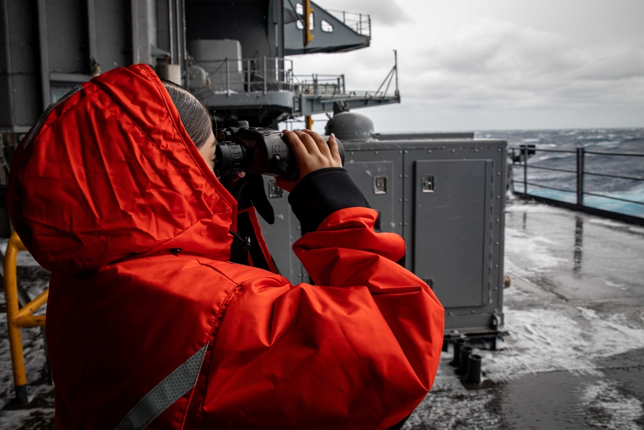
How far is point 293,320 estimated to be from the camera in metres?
0.95

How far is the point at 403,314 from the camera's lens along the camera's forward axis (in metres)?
1.00

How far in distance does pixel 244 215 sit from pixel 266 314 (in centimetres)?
59

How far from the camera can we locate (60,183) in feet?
2.85

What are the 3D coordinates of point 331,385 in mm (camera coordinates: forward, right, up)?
(917, 18, -314)

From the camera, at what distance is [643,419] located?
2877 mm

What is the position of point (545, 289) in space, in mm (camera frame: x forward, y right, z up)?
(5430, 2442, -815)

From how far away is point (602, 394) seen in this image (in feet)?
10.4

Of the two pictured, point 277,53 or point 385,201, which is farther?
point 277,53

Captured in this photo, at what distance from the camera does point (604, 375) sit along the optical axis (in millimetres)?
3418

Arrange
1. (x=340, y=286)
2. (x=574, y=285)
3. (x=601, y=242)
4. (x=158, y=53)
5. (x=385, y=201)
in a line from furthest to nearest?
(x=158, y=53)
(x=601, y=242)
(x=574, y=285)
(x=385, y=201)
(x=340, y=286)

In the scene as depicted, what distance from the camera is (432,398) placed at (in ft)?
10.4

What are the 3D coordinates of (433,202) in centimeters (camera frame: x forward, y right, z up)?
(378, 84, 10)

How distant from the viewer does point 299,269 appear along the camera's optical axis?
388 cm

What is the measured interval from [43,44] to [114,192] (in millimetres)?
5949

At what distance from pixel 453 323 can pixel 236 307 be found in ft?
11.0

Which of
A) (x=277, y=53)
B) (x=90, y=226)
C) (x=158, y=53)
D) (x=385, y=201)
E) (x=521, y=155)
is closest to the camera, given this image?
(x=90, y=226)

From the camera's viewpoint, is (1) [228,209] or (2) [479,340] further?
(2) [479,340]

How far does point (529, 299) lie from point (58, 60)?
19.8ft

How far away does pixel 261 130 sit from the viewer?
1.37 meters

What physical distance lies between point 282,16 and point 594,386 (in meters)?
17.0

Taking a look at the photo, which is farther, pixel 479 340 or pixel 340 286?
pixel 479 340

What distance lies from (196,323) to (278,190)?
2.86m
